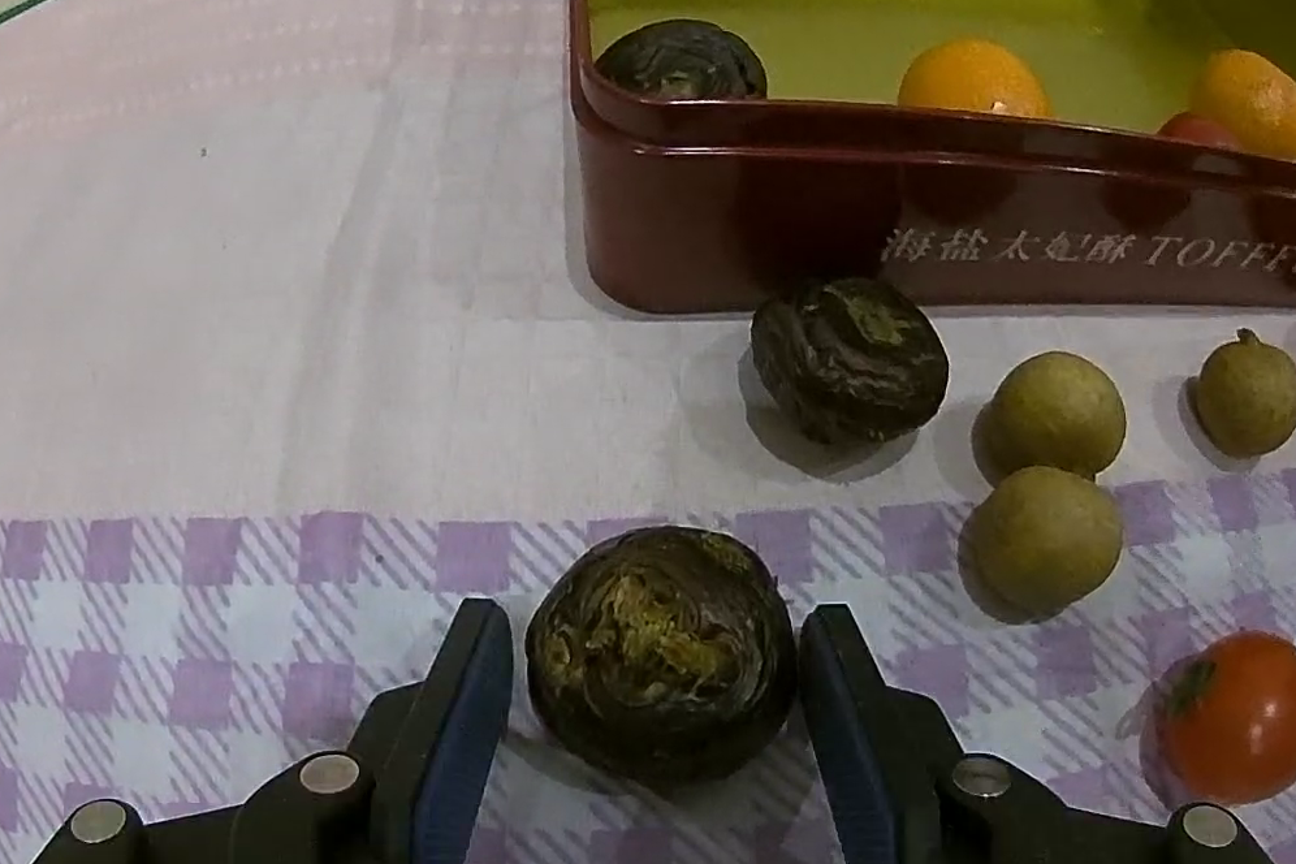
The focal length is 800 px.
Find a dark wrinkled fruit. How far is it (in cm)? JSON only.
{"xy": [657, 651], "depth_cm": 10.1}
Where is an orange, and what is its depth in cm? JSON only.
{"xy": [1243, 87], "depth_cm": 15.3}
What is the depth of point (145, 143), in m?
0.179
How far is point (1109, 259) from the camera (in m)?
0.142
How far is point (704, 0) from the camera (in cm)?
20.2
